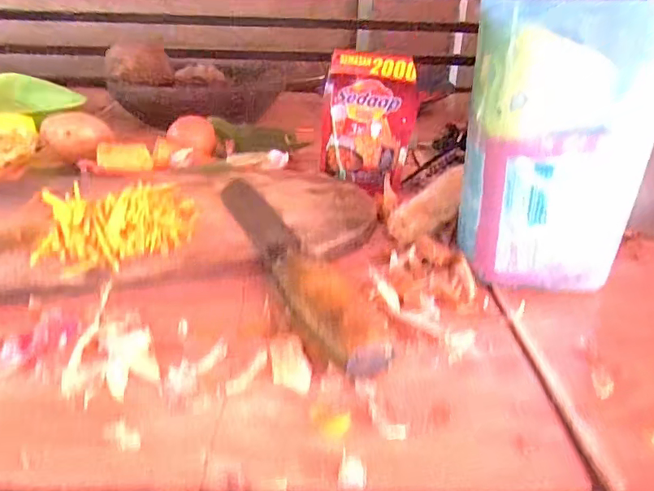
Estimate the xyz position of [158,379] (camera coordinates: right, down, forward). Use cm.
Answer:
(-7.3, 5.8, 22.0)

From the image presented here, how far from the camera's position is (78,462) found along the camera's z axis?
0.182 metres

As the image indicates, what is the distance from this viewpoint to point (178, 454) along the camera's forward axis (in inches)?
7.33

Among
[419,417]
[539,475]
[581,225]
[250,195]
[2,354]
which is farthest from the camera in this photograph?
[250,195]

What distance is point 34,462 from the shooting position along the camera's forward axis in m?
0.182

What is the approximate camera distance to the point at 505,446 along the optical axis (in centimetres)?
19.2

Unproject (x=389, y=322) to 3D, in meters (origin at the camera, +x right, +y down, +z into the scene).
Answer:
(0.032, 0.039, 0.259)

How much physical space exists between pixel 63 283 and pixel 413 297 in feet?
0.617

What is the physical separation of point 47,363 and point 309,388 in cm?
11.7

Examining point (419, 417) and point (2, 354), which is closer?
point (419, 417)

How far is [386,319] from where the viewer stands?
25.9 centimetres

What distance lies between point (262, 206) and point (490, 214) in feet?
0.526

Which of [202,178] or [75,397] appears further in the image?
[202,178]

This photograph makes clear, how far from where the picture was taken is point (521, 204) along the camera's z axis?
0.887ft

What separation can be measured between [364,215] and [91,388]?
207 millimetres

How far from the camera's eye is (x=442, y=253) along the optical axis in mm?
305

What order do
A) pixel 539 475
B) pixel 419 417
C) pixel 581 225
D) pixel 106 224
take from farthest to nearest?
pixel 106 224
pixel 581 225
pixel 419 417
pixel 539 475

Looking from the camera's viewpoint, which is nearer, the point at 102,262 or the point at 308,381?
the point at 308,381

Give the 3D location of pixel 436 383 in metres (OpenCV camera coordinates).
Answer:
(0.048, 0.061, 0.224)

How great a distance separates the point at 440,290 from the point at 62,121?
1.246 ft

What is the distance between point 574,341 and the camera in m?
0.251

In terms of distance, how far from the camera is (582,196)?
0.881 ft

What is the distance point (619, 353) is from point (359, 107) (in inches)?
10.92
